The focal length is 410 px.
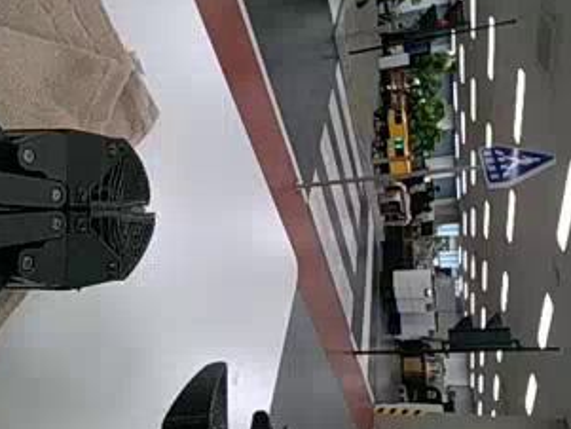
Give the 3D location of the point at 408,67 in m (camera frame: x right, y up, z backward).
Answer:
(3.711, 4.430, -12.221)

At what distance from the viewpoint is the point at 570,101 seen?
4.386 meters

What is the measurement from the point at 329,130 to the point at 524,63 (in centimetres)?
324.0

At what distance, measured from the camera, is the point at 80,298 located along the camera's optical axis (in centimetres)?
33.3

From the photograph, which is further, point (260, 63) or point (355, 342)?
point (355, 342)

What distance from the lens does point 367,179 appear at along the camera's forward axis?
11.535 ft

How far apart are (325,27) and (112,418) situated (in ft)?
20.104

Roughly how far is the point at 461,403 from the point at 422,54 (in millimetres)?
9475

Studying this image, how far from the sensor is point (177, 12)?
1.623 ft

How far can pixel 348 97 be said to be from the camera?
6.828 m

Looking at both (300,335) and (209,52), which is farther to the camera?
(300,335)

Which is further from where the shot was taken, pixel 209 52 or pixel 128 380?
pixel 209 52

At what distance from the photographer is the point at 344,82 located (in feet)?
21.963

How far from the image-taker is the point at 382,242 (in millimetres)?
9328

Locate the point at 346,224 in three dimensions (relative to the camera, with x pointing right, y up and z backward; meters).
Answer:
(0.859, -0.146, -5.813)

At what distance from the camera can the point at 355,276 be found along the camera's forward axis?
6.182 m

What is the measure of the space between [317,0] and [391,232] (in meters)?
5.526

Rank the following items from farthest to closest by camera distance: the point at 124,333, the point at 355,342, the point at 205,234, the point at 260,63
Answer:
the point at 355,342 > the point at 260,63 > the point at 205,234 > the point at 124,333

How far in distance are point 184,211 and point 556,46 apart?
5601mm

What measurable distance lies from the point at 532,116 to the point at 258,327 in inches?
257.25

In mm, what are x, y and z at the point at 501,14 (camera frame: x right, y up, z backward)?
(3767, 3491, -7001)

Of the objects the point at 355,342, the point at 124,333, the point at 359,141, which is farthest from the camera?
the point at 359,141

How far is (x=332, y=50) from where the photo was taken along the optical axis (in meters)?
6.093
